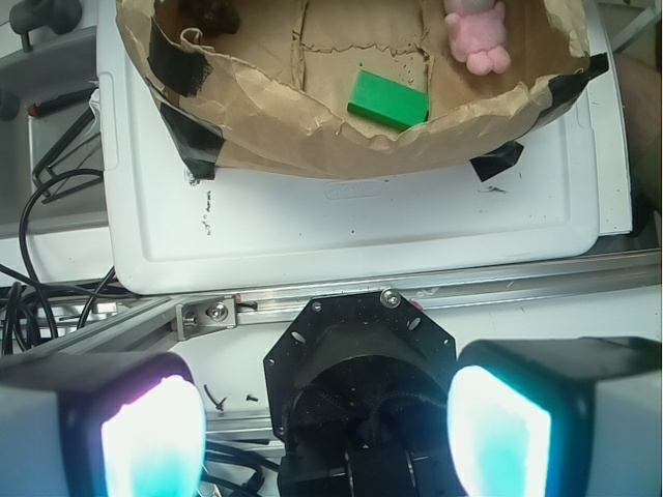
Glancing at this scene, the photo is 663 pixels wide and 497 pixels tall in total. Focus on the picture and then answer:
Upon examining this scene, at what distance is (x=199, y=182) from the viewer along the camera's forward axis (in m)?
0.275

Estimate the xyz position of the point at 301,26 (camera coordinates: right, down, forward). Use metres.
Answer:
(-0.010, -0.179, 0.261)

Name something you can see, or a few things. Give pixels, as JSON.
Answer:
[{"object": "white counter", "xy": [362, 227]}]

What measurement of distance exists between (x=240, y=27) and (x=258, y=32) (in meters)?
0.015

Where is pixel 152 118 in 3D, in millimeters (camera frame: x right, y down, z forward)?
(-134, -112, 276)

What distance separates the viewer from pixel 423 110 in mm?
252

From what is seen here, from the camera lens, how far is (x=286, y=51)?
26.2 centimetres

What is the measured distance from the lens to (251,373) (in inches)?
11.61

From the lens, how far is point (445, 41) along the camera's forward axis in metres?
0.256

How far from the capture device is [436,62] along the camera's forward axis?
10.17 inches

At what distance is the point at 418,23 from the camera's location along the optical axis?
0.260 m

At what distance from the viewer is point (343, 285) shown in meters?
0.272

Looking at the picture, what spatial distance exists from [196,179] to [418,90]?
0.188m
